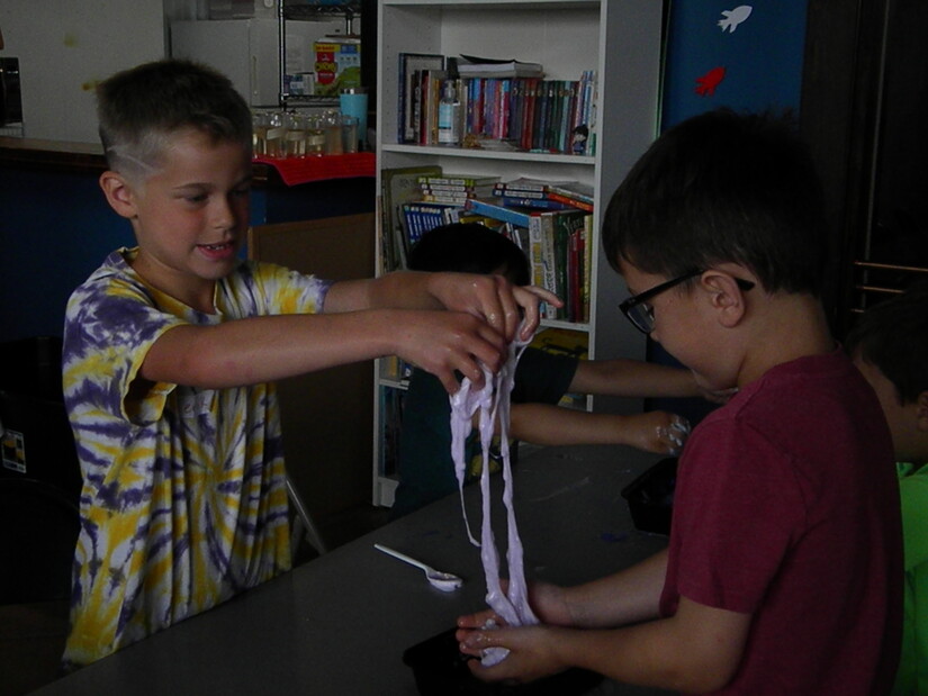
Q: Do you think the book at (393, 209) or the black plastic tray at (652, 497) is closer to the camera?
A: the black plastic tray
Q: From the image, estimate how long the book at (393, 209) really is.
A: 0.24 m
Q: what's the real distance the white plastic spoon at (430, 571) to the black plastic tray at (652, 497)
A: 0.39 m
